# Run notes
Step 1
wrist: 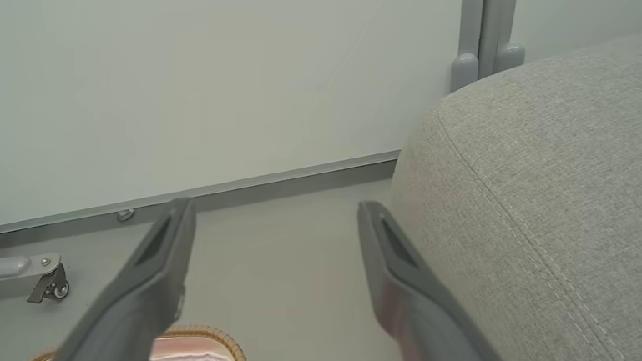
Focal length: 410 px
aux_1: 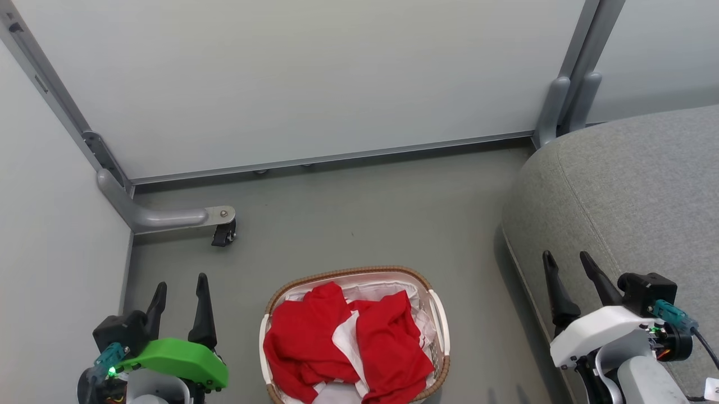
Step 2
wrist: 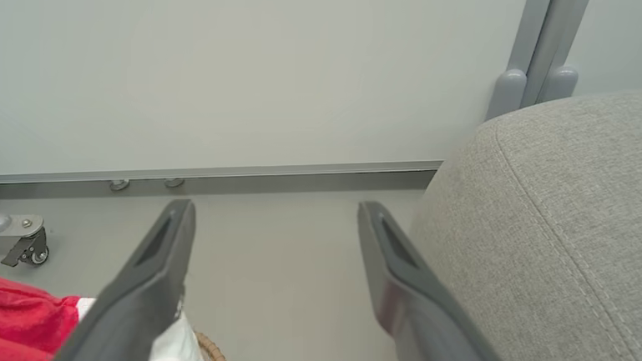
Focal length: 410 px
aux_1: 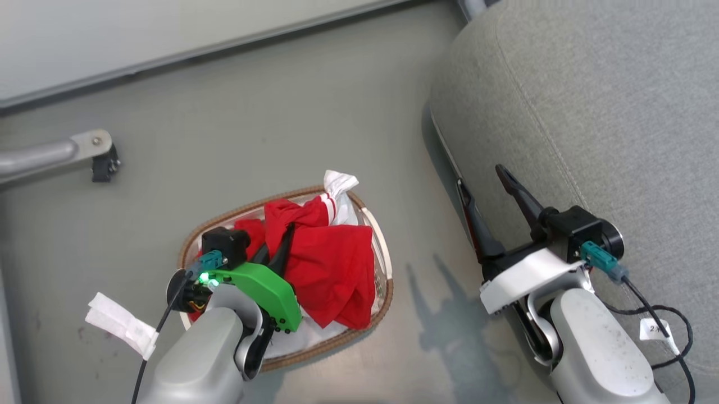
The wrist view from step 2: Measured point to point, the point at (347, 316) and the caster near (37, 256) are 19.5 in apart.
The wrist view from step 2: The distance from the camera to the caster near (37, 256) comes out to 23.8 in.
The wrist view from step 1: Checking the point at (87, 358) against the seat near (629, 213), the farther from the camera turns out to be the seat near (629, 213).
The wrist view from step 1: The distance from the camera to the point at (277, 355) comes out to 21.9 in.
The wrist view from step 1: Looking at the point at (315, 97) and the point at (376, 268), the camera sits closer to the point at (376, 268).
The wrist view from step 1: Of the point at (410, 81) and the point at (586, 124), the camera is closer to the point at (586, 124).
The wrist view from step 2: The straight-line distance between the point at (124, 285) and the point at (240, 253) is 22.8 in.
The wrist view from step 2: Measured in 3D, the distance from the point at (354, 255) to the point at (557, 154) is 15.3 in.
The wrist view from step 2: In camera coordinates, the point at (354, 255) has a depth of 25.3 in.
